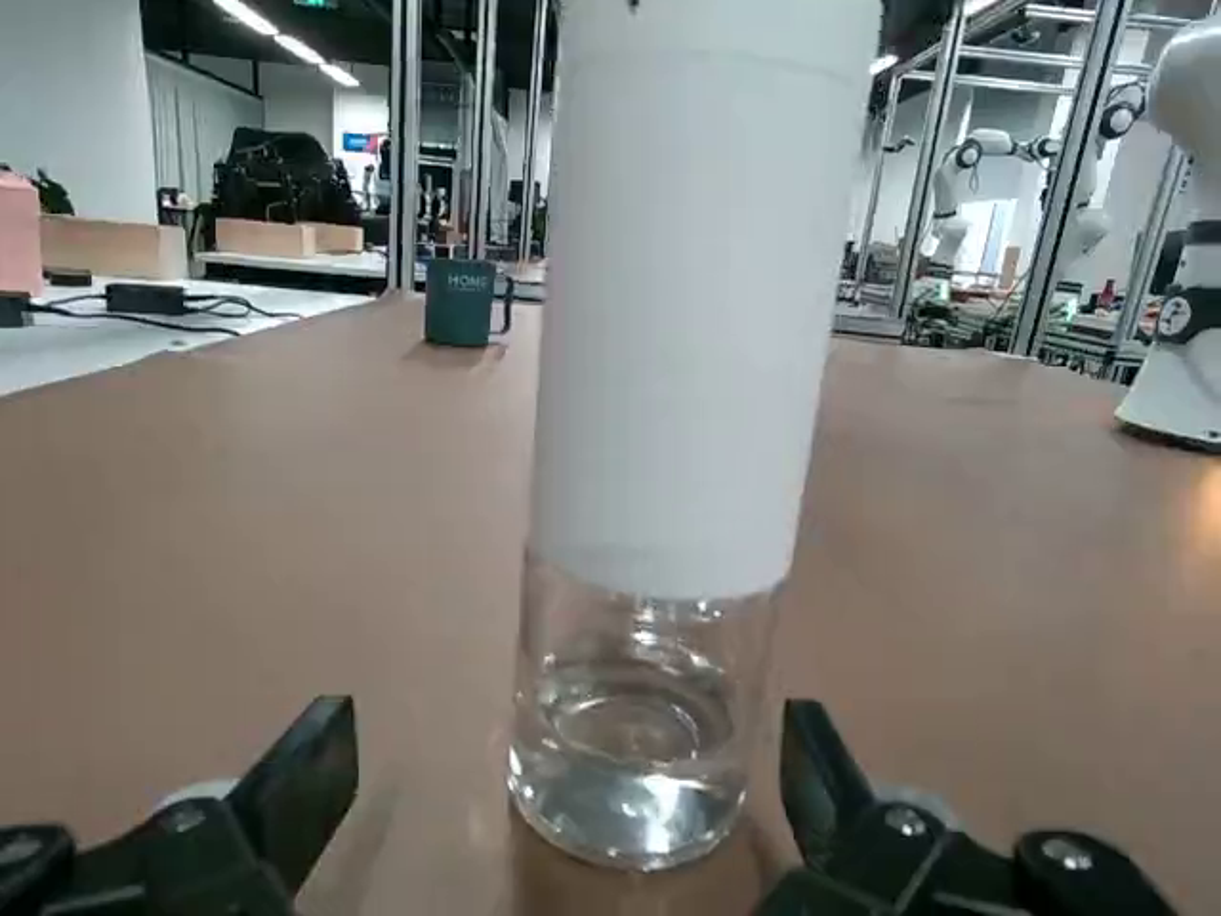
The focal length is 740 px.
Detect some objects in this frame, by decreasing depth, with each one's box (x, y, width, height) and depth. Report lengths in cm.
cardboard box: [216, 218, 101, 42]; 217.7 cm
cardboard box: [40, 216, 149, 65]; 130.2 cm
black power adapter: [42, 267, 51, 21]; 112.2 cm
black power adapter: [105, 282, 86, 35]; 93.5 cm
dark green mug: [425, 260, 88, 87]; 83.7 cm
black power adapter: [0, 290, 32, 38]; 76.9 cm
clear bottle with white label: [507, 0, 373, 870]; 12.0 cm

